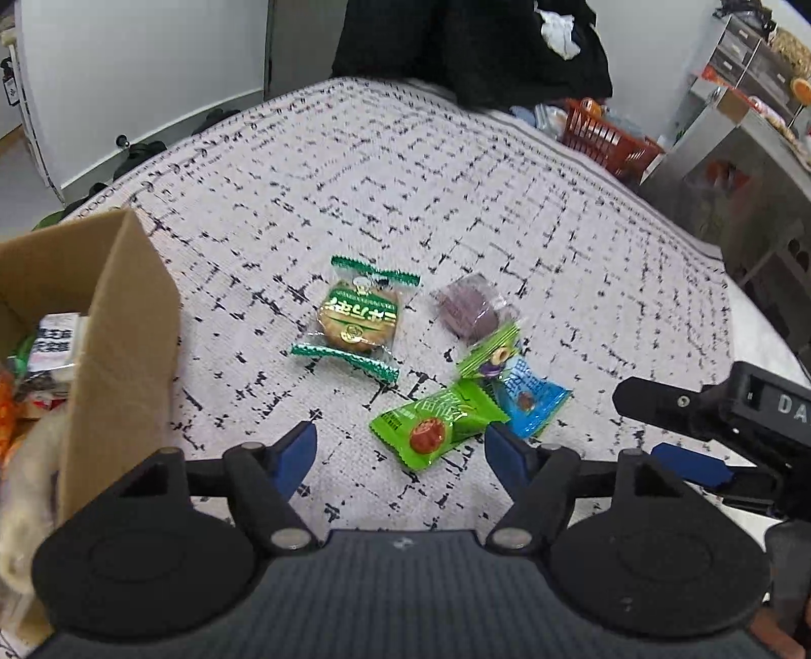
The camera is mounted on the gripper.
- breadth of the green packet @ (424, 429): 0.032 m
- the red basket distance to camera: 0.421 m
